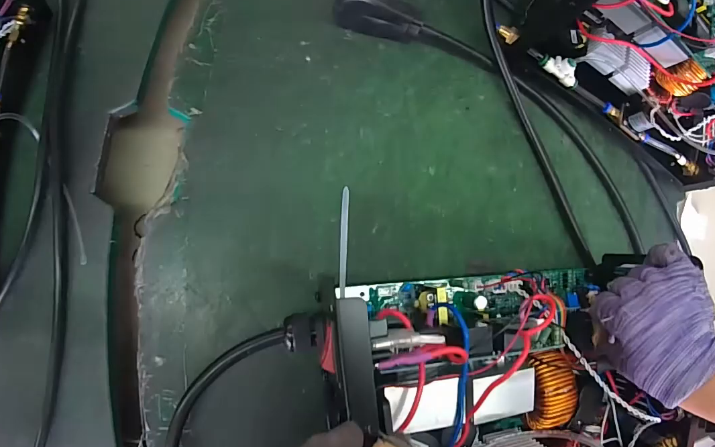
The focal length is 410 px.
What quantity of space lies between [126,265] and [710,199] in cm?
87.9

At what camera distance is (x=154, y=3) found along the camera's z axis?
31.6cm

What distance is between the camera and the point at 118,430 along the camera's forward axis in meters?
0.279

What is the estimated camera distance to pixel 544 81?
0.371 m

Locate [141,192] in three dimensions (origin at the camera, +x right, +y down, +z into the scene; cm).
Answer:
(-21.3, -3.5, 36.5)

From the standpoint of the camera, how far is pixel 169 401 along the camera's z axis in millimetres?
284

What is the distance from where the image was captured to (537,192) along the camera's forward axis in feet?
1.204

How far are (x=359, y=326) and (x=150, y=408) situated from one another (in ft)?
0.711

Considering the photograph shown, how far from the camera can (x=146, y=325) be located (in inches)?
11.39

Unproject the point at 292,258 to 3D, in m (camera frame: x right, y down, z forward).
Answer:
(-0.050, 0.026, 0.312)

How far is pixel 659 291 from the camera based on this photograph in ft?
0.721

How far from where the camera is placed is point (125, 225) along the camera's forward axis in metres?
0.353

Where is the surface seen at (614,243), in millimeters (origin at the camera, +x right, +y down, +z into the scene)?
(272, 16, 378)

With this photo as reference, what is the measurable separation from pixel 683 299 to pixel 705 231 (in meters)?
0.507

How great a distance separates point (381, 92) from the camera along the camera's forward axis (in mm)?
348
